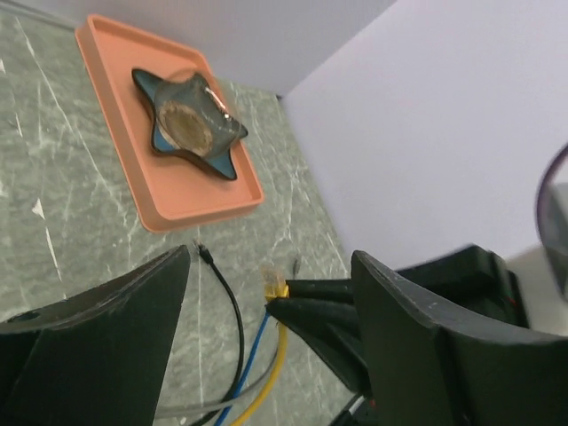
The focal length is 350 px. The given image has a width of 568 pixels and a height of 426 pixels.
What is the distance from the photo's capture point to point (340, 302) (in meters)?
0.201

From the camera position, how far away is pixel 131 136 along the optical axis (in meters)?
0.477

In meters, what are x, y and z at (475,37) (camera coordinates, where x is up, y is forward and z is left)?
(0.347, 0.671, -0.376)

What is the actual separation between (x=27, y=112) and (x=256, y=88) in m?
0.534

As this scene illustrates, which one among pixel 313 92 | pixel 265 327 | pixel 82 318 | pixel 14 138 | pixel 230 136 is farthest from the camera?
pixel 313 92

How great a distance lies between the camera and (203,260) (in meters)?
0.524

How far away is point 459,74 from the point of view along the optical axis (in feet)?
2.277

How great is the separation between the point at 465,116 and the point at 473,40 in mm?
146

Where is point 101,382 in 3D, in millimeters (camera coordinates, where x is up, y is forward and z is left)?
(-39, 80, 42)

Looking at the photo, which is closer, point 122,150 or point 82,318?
point 82,318

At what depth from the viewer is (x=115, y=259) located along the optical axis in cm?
42.7

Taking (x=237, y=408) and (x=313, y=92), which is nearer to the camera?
(x=237, y=408)

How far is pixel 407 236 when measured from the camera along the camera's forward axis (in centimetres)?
78.8

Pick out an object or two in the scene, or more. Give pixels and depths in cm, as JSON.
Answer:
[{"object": "plug", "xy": [275, 287], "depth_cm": 20.6}]

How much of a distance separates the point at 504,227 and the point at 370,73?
44.1cm

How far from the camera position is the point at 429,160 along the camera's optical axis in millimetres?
744

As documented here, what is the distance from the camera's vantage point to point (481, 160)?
2.254 ft

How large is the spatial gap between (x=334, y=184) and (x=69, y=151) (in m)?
0.599
